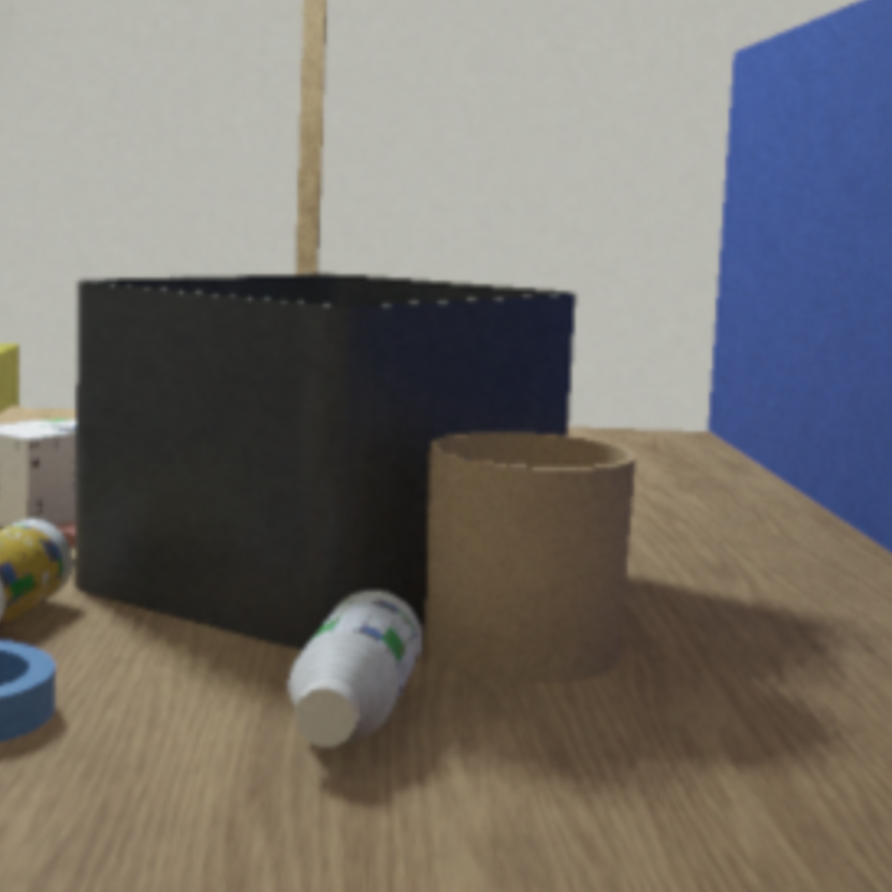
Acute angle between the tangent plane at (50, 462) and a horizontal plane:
90 degrees
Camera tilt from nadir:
80 degrees
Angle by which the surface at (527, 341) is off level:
90 degrees
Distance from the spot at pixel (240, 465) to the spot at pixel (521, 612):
20.3 cm
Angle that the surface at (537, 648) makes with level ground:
88 degrees
